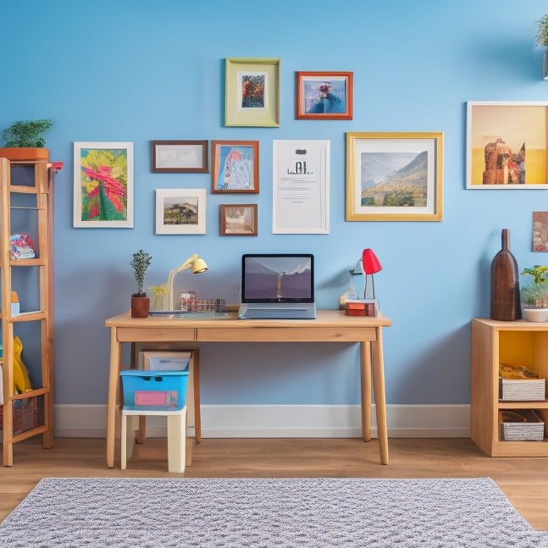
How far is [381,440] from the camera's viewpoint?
3128 mm

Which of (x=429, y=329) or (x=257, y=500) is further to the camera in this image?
(x=429, y=329)

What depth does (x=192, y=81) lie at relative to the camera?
3.52m

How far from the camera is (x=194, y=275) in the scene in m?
3.56

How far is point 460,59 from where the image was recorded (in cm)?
354

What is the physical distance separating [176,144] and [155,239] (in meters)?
0.55

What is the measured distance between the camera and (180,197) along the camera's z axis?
3.55 meters

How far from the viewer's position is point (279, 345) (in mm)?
3596

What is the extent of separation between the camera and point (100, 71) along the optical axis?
11.5ft

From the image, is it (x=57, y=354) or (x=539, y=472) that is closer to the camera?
(x=539, y=472)

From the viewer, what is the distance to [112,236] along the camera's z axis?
3563mm

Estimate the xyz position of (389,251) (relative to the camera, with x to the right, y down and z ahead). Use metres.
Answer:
(0.65, -0.13, 3.59)

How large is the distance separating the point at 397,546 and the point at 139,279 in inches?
73.2

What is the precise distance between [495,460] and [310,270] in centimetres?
135

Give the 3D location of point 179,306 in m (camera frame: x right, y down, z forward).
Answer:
(-0.53, 0.18, 3.50)

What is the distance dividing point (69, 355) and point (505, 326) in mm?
2393

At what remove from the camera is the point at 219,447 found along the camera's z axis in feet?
11.2

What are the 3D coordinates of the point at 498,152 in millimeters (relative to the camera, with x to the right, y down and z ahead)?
(1266, -688, 3557)

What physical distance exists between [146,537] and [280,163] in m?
2.06

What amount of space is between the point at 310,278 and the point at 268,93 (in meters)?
1.07

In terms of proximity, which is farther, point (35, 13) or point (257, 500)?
point (35, 13)
